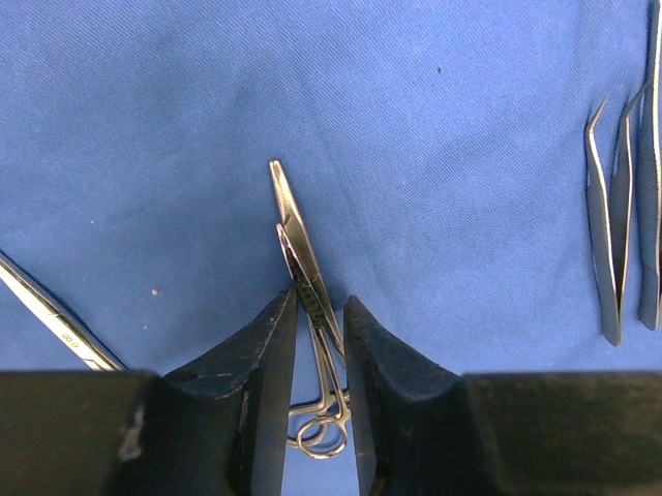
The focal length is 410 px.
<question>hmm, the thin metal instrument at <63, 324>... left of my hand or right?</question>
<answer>left</answer>
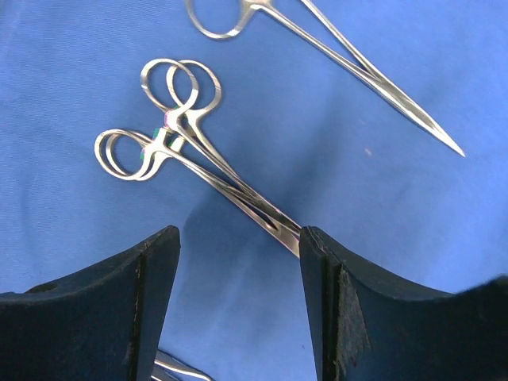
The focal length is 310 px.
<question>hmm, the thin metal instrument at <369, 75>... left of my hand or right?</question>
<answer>right</answer>
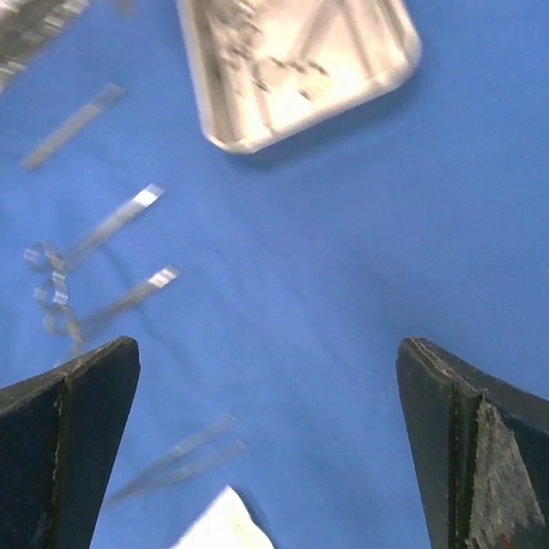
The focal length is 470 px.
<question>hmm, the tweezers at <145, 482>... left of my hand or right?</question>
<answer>left</answer>
